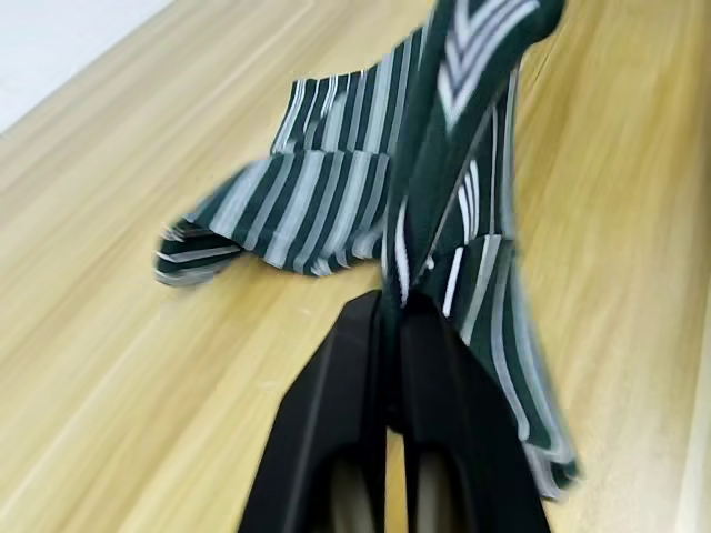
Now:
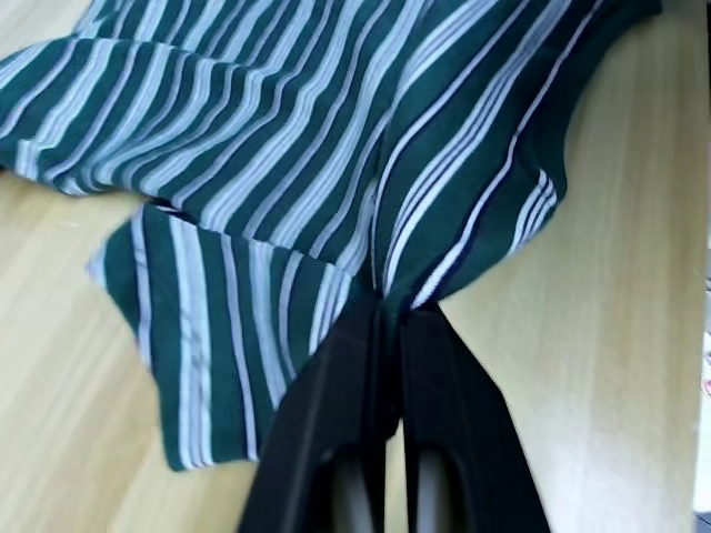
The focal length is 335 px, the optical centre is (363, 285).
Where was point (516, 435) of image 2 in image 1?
on the gripper
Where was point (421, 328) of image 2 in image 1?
on the gripper
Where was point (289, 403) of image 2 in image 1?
on the gripper
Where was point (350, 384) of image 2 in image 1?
on the gripper
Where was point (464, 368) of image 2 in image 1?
on the gripper
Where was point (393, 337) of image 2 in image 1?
on the gripper
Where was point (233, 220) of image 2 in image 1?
hidden
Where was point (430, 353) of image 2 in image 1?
on the gripper
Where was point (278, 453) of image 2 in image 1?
on the gripper
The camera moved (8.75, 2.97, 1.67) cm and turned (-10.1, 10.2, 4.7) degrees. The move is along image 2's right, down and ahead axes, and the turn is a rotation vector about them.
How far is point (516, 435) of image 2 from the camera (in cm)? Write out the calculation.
Match in image 1: it moves with the camera, so can't triangulate
Depth by eye ≈ 5.6 cm
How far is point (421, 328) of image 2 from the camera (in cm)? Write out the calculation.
Match in image 1: it moves with the camera, so can't triangulate
Depth by eye ≈ 7.4 cm
